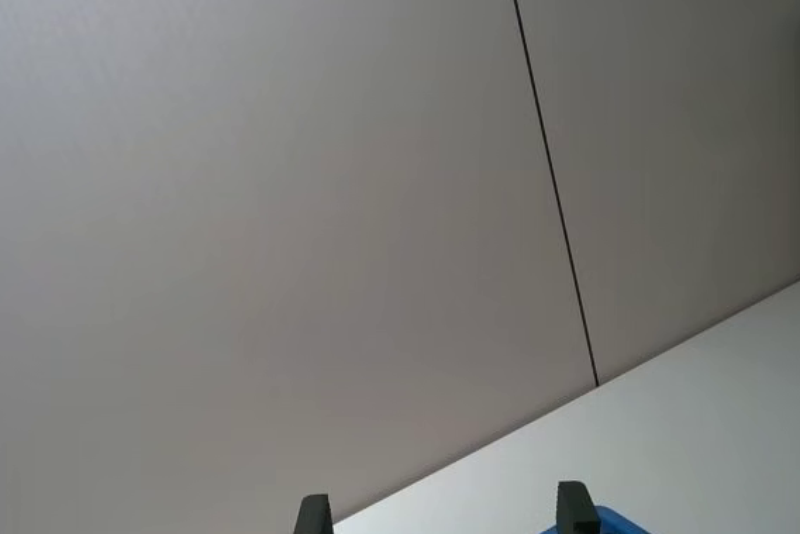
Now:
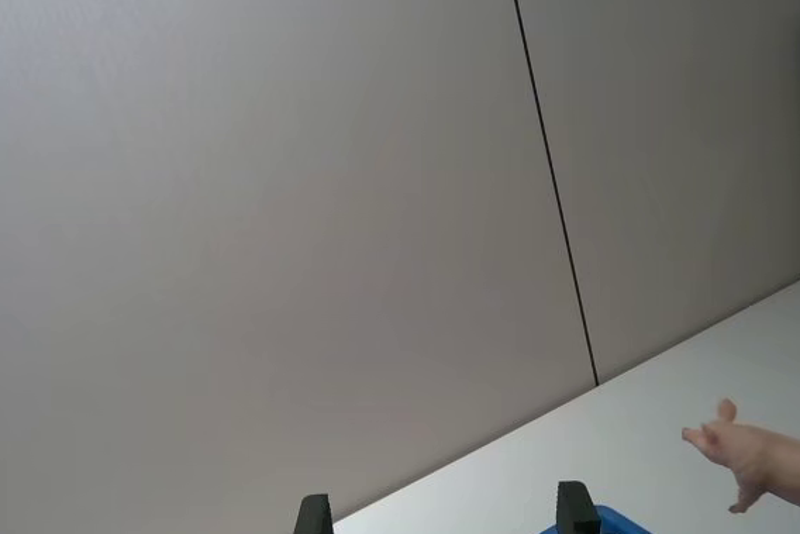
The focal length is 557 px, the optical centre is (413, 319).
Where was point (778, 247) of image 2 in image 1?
[778, 247]
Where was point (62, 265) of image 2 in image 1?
[64, 266]
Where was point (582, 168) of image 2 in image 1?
[582, 169]
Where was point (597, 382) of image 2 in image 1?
[598, 383]
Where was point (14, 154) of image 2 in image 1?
[16, 156]
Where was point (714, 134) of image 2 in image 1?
[715, 135]
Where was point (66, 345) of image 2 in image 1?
[68, 346]
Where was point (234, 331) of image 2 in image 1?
[235, 332]
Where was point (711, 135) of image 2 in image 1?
[712, 136]
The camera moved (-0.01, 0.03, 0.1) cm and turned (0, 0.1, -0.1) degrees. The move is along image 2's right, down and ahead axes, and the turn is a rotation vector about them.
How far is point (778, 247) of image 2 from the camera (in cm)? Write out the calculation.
In image 1: (778, 247)
Lens distortion: small
Corrected for the turn = (778, 247) rotated by (0, -0.1, 0.1) degrees = (777, 248)
Parallax in x = 777 − 778 = -1 px, too small to triangulate
Depth by eye ≈ 78.0 cm
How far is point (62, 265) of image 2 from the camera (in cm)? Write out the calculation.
In image 1: (64, 266)
Lens distortion: small
Corrected for the turn = (64, 266) rotated by (0, -0.1, 0.1) degrees = (63, 265)
Parallax in x = 63 − 62 = 1 px, too small to triangulate
Depth by eye ≈ 45.7 cm
